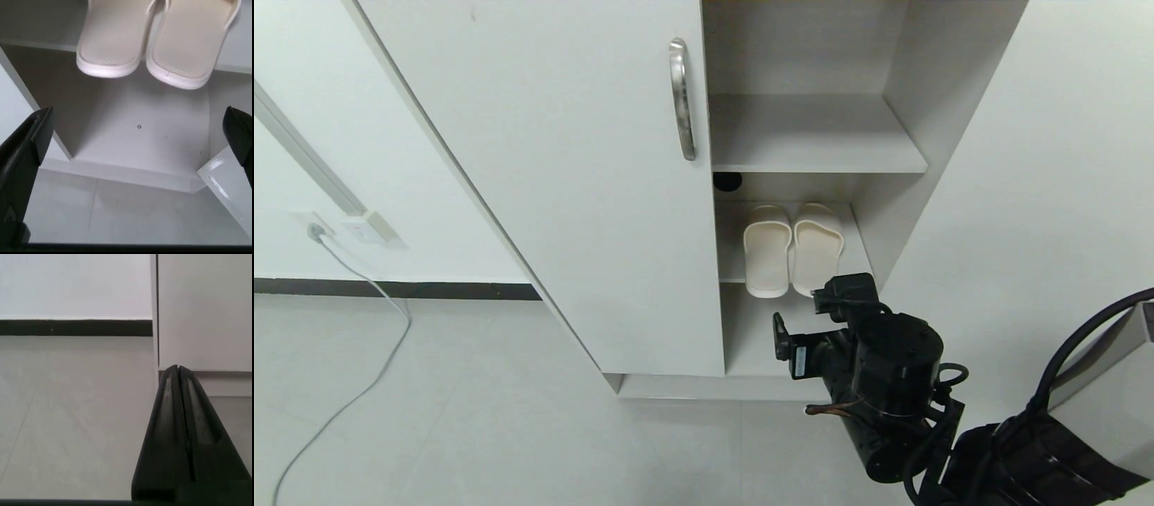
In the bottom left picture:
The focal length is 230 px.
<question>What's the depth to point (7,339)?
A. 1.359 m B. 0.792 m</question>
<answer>B</answer>
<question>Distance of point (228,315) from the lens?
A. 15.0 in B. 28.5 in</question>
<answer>A</answer>
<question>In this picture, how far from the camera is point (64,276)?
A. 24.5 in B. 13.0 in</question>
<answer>A</answer>
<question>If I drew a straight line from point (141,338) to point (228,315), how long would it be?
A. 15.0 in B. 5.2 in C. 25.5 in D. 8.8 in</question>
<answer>A</answer>
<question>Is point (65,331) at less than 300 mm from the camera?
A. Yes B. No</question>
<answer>B</answer>
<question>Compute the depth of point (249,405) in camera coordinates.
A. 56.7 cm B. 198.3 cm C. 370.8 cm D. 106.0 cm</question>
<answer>A</answer>
